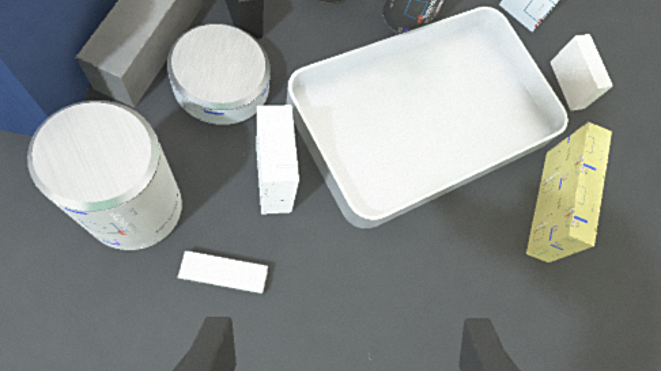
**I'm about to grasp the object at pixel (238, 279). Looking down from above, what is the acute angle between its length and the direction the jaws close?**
~9°.

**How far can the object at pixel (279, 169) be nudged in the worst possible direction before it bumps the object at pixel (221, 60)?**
~2.8cm.

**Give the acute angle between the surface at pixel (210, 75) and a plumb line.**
~90°.

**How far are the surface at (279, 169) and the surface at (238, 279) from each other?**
~9.9cm.

